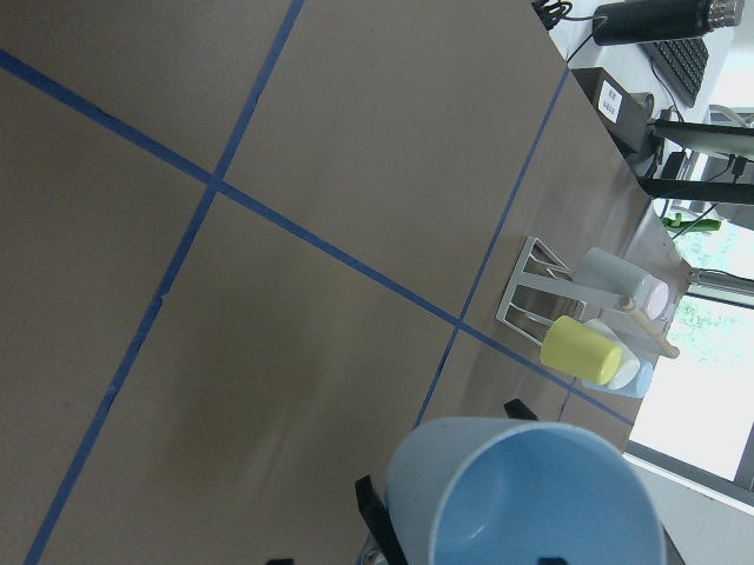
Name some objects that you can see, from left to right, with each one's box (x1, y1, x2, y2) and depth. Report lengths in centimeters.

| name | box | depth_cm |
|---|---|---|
| white cup rack | [496, 237, 680, 359] | 76.4 |
| yellow cup | [540, 315, 622, 385] | 71.3 |
| black cardboard box | [573, 67, 654, 155] | 99.0 |
| white cup | [584, 319, 640, 390] | 74.4 |
| black keyboard | [640, 38, 709, 107] | 124.0 |

